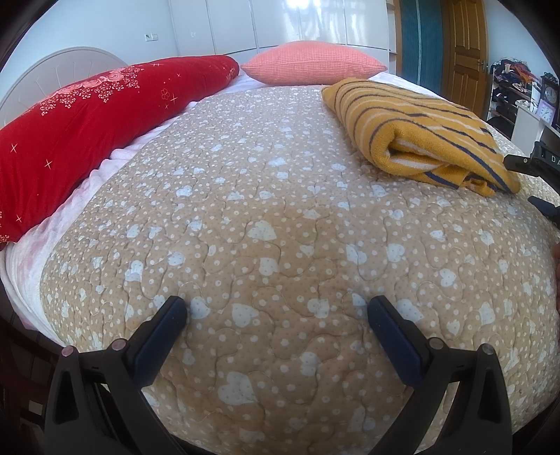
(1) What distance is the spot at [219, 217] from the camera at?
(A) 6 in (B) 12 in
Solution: A
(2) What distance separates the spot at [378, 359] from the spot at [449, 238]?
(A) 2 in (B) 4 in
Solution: B
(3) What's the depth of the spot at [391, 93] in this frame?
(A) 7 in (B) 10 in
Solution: A
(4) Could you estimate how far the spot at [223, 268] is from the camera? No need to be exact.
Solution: 5 in.
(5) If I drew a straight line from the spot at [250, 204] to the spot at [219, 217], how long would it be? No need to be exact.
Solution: 1 in.
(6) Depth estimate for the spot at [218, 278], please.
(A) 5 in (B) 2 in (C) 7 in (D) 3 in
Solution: A
